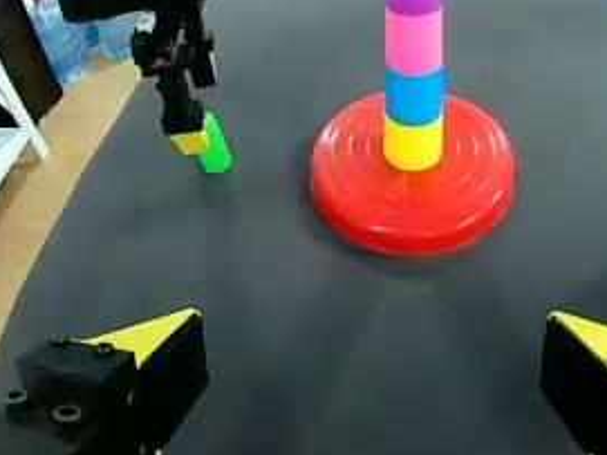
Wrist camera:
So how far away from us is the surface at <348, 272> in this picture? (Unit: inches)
Maybe 13.7in.
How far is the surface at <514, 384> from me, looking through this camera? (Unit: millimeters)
It's 271mm away.
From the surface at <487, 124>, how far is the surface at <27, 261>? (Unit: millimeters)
Straight line: 1385mm.
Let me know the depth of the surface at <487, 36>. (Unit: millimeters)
The depth is 504mm.
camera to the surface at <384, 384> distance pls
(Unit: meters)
Approximately 0.291m.
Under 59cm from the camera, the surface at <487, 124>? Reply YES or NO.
YES
